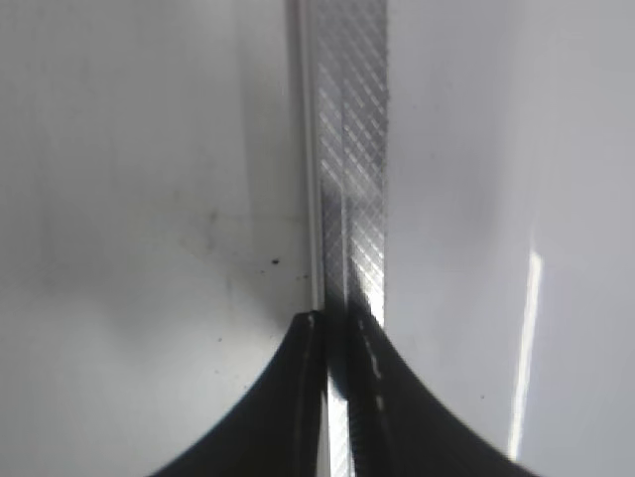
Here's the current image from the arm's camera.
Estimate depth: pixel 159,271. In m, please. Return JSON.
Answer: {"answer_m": 0.119}
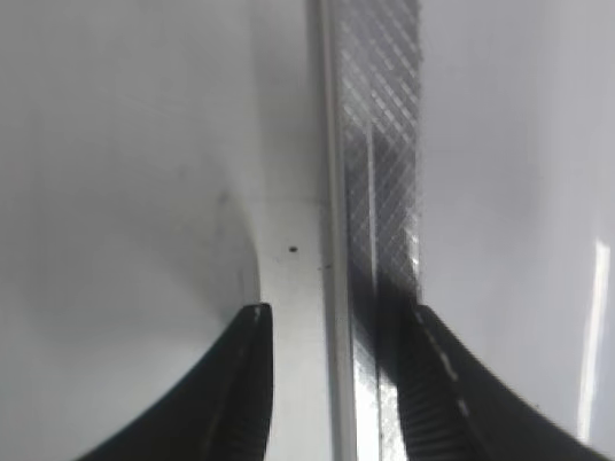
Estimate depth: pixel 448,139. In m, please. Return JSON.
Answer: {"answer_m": 0.126}
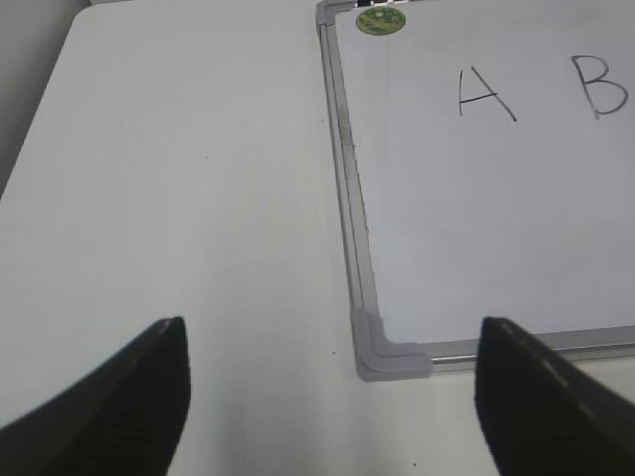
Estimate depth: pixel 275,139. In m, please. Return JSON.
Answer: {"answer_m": 0.481}
